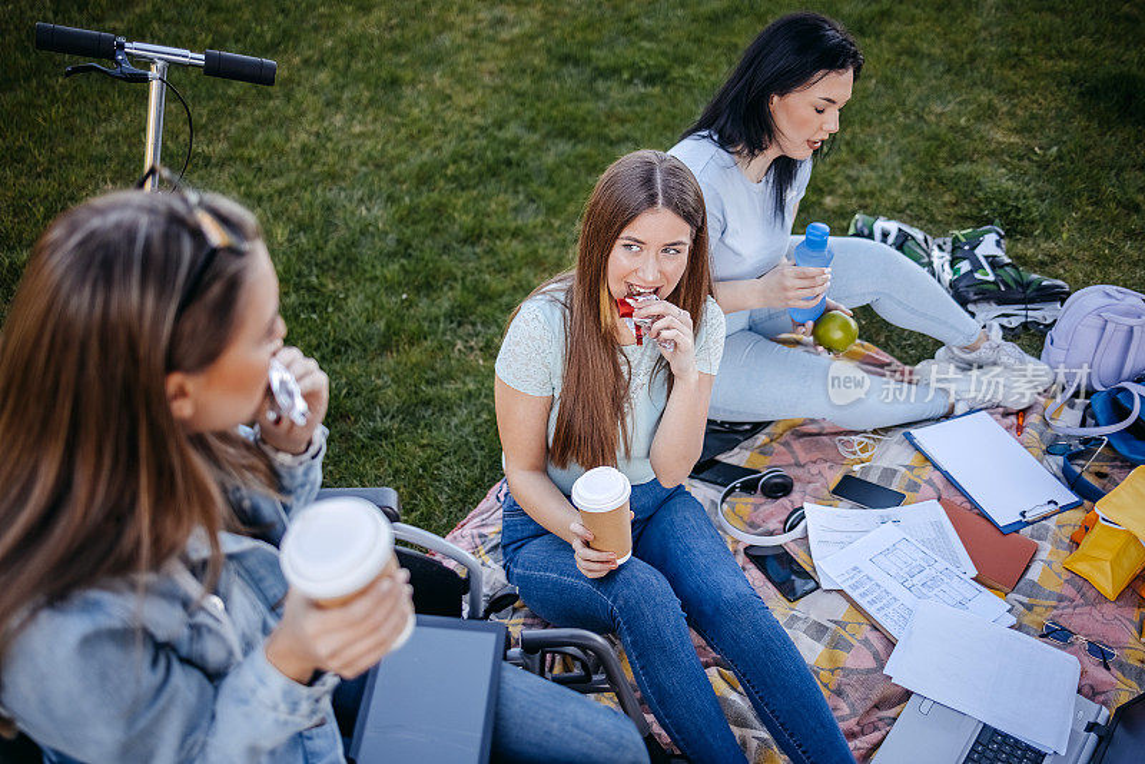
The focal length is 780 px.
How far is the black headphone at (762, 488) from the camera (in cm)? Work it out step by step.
Edge pixels: (716, 519), (804, 519)
Physical span parallel to the image plane ≈ 32.8 cm
Apparent span = 804 − 716 = 88 px
Depth = focal length × physical span ÷ apparent span = 780 × 32.8 ÷ 88 = 290.7 cm
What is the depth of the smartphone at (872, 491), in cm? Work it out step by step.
Edge pixels: (836, 483), (900, 505)
Physical span parallel to the image plane ≈ 25.2 cm
Apparent span = √((900 − 836)² + (505 − 483)²) = 68 px
Depth = focal length × physical span ÷ apparent span = 780 × 25.2 ÷ 68 = 289.1 cm
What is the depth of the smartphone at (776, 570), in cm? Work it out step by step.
Edge pixels: (748, 546), (799, 600)
Physical span parallel to the image plane ≈ 25.2 cm
Apparent span = √((799 − 748)² + (600 − 546)²) = 74 px
Depth = focal length × physical span ÷ apparent span = 780 × 25.2 ÷ 74 = 265.6 cm
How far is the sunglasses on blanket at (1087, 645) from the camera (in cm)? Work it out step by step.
Edge pixels: (1043, 626), (1113, 660)
Physical span parallel to the image plane ≈ 24.2 cm
Apparent span = √((1113 − 1043)² + (660 − 626)²) = 78 px
Depth = focal length × physical span ÷ apparent span = 780 × 24.2 ÷ 78 = 242.0 cm
